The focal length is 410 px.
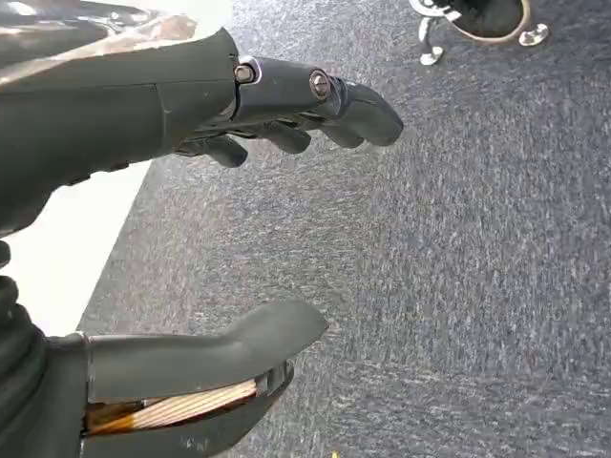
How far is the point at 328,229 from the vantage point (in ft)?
2.59

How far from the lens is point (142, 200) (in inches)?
50.75

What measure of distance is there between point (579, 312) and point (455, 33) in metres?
0.59

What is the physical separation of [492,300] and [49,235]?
1280 mm

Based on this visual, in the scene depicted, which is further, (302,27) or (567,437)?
(302,27)

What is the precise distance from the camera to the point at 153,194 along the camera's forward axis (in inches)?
50.04

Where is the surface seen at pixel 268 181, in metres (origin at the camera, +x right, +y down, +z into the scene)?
(-0.087, -0.111, 0.961)

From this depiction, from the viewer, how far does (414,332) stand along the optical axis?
60.5cm

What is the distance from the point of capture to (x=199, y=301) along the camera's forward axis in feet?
3.02

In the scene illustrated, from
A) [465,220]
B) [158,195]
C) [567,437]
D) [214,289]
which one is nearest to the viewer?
[567,437]

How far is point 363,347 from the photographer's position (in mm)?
642

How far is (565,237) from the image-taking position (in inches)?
21.57

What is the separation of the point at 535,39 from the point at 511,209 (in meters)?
0.33

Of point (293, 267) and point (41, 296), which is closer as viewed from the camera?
point (293, 267)

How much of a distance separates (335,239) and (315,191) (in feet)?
0.45

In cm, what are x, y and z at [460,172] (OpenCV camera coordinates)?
(25.5, -9.3, 68.0)

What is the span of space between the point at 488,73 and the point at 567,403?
54.6 centimetres

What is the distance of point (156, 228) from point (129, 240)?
0.13 metres

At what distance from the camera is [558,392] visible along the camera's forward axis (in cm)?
47.7

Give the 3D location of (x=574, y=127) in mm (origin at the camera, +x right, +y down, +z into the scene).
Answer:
(393, -149, 606)

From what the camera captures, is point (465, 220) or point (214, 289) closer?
point (465, 220)

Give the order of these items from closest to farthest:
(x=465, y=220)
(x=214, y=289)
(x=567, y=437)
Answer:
(x=567, y=437) < (x=465, y=220) < (x=214, y=289)

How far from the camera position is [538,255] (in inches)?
21.86
